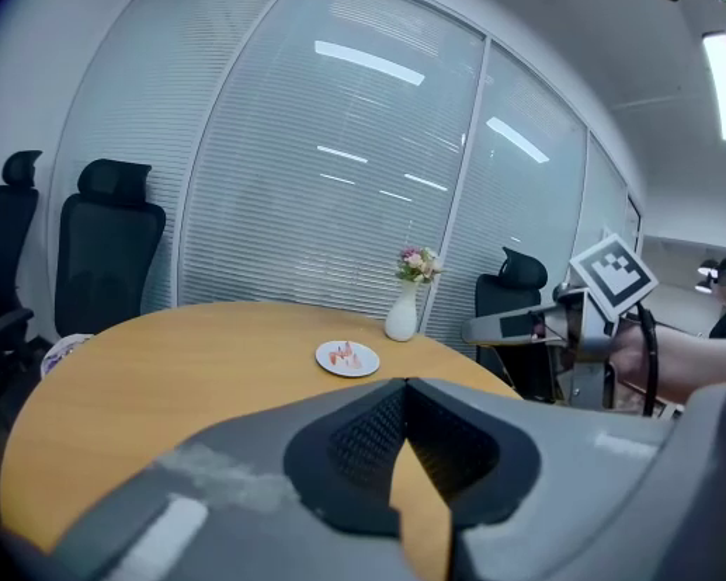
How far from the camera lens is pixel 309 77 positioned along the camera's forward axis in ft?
1.965

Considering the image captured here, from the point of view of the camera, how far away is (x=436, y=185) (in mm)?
799

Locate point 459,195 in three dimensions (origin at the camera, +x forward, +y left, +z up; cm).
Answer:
(80.6, -41.9, 41.6)

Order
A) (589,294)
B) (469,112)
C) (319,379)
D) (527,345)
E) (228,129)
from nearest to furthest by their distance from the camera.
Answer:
(589,294), (527,345), (319,379), (228,129), (469,112)

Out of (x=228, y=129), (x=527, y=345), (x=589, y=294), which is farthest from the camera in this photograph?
(x=228, y=129)

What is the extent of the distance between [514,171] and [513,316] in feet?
3.580

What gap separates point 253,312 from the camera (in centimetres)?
64.2

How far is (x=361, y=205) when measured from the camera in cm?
78.8

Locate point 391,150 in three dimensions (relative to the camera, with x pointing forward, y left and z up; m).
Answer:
(0.736, -0.099, 0.561)

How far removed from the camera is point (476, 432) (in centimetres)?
6.1

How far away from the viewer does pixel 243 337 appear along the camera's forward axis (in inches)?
19.71

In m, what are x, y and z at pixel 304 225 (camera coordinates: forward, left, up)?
(0.778, 0.228, 0.244)

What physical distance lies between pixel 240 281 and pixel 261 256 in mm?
135

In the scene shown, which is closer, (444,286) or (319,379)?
(319,379)

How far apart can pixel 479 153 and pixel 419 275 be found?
719mm

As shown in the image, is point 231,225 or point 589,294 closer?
point 589,294

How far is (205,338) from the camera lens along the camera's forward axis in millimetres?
446

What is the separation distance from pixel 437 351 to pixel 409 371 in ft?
0.584

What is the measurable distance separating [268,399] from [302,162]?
0.758 m

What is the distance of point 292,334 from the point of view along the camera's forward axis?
1.900 feet

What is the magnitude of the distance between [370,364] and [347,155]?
734mm

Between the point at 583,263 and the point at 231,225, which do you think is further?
the point at 231,225

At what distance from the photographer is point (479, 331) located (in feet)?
0.623
